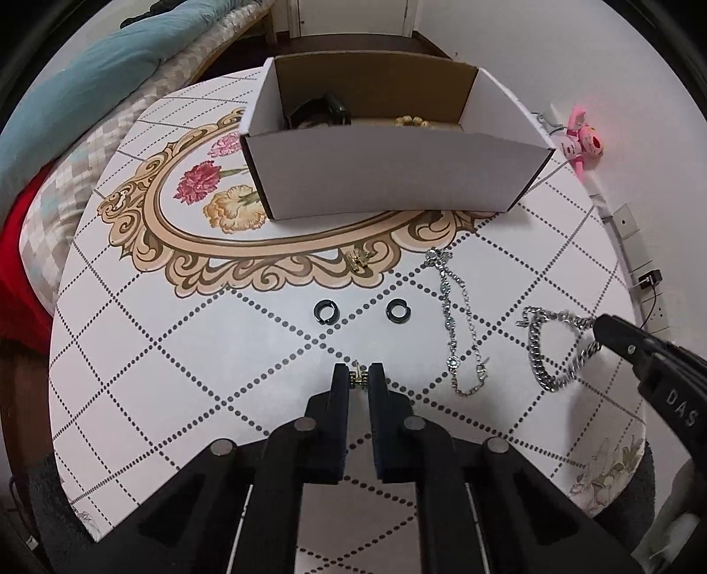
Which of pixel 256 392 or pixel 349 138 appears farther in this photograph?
pixel 256 392

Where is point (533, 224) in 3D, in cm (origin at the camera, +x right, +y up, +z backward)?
(14.2, 6.1, -17.8)

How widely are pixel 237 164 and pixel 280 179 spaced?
89 millimetres

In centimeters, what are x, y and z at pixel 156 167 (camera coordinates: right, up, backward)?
(-19.3, 12.8, -18.5)

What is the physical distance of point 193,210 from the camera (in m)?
0.168

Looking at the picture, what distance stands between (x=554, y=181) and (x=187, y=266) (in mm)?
330

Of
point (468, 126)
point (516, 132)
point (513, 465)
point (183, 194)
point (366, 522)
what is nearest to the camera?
point (513, 465)

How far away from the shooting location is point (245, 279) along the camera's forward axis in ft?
0.498

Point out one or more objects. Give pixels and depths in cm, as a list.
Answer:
- small gold earring [358,378]: 13.7 cm
- bench [176,353]: 13.5 cm

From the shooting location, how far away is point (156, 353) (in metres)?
0.133

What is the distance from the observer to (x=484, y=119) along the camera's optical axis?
172 mm

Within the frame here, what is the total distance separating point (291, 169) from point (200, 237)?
8.4 centimetres

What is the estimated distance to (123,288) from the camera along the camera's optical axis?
145 mm

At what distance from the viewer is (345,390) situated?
10.4cm

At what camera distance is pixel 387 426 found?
3.07 inches

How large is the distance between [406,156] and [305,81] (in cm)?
12.6

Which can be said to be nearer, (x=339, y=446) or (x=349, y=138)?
(x=339, y=446)

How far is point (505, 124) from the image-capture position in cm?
14.9
